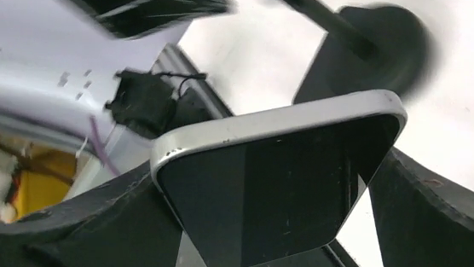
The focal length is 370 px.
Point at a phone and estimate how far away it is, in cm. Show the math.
Position in the image: (263, 175)
Endpoints: (171, 206), (379, 164)
Size in pixels = √((379 − 171)² + (206 − 164)²) = 212 px
Physical size ≈ 6.4 cm
Distance from the camera = focal length × physical size / size in pixels = 370 × 6.4 / 212 = 11.2 cm
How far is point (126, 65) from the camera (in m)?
0.82
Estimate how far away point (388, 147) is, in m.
0.11
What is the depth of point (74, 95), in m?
0.48
